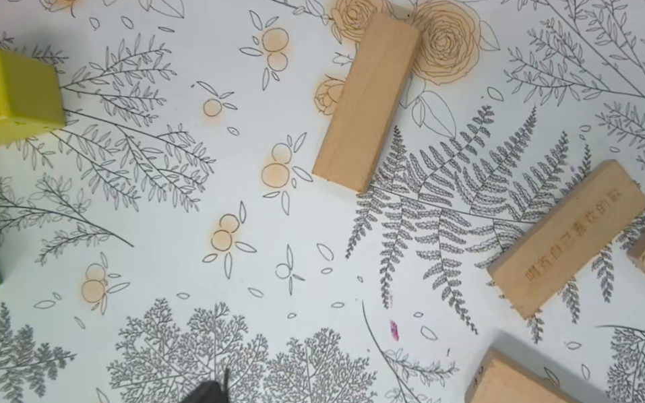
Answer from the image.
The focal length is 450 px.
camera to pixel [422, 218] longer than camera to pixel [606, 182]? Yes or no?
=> yes
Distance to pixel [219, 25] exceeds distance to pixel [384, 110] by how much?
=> Around 3.3 cm, I think.
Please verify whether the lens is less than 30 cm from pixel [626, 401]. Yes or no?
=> yes
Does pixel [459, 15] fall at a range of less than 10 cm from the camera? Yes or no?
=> no
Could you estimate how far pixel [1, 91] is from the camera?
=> About 22.5 cm.
